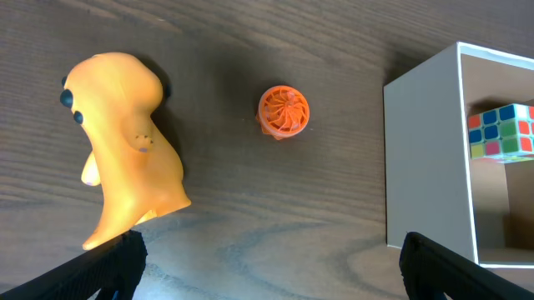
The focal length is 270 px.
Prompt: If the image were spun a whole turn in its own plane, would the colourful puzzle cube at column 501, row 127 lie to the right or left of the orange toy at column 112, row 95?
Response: Right

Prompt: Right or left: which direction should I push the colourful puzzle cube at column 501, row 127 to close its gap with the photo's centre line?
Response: Left

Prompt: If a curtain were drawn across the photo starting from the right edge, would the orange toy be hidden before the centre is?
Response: No

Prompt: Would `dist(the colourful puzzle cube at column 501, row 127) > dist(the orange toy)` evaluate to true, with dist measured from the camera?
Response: Yes

